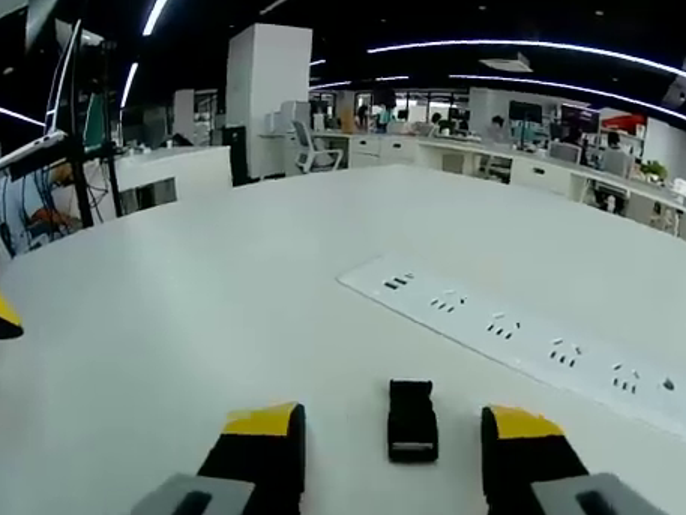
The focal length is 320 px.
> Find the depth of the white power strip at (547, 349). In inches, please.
I'd say 5.9 in.
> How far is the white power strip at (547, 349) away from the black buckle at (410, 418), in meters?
Somewhere around 0.099 m.
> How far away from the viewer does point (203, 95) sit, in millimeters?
Looks like 4906 mm.
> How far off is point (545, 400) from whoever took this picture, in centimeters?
Point (545, 400) sits about 11.7 cm away.
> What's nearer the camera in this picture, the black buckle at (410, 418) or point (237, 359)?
That would be the black buckle at (410, 418).
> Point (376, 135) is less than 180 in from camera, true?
Yep.
